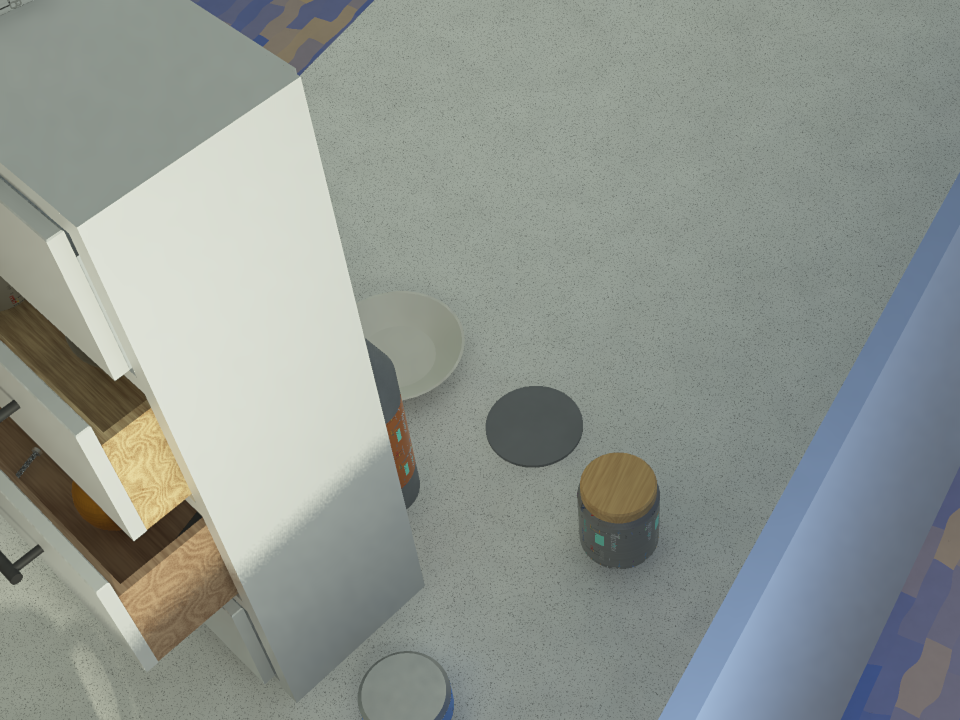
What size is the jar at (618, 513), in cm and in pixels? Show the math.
Actual size ≈ 11.5 cm
Opposite edges: (618, 452), (618, 568)
Size in the image = 568 - 452 = 116 px
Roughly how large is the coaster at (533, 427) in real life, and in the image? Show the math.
Actual size ≈ 10.2 cm
Opposite edges: (485, 427), (582, 427)
Size in the image = 582 - 485 = 97 px
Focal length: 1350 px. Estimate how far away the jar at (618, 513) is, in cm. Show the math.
Depth = focal length · actual size / size in the image = 1350 · 11.5 / 116 = 133.8 cm
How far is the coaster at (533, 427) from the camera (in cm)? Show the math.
Depth = focal length · actual size / size in the image = 1350 · 10.2 / 97 = 142.0 cm
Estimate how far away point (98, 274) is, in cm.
78.3
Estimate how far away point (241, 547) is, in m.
1.04
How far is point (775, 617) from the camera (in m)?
0.98
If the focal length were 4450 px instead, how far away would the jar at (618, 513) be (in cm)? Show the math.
Depth = focal length · actual size / size in the image = 4450 · 11.5 / 116 = 441.2 cm
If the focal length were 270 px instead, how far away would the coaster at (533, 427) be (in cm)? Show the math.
Depth = focal length · actual size / size in the image = 270 · 10.2 / 97 = 28.4 cm
